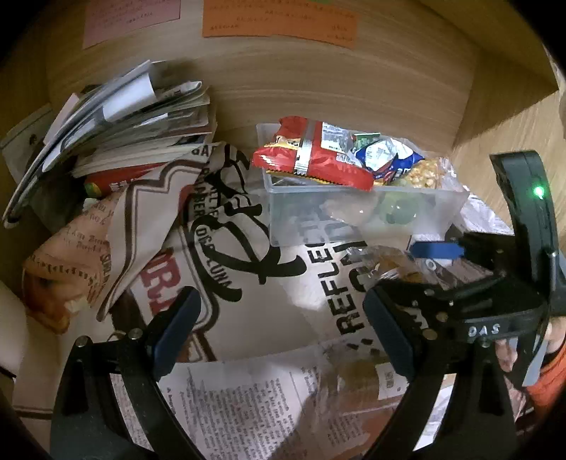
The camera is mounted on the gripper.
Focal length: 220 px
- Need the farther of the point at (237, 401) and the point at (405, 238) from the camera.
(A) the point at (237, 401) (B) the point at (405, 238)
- (B) the point at (405, 238)
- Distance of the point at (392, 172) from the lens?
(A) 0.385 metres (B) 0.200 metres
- (B) 0.200 metres
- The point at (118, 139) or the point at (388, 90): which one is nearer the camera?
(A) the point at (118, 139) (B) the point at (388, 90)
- (A) the point at (118, 139)
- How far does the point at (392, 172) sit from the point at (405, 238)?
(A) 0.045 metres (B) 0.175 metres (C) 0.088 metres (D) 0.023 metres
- (C) 0.088 metres
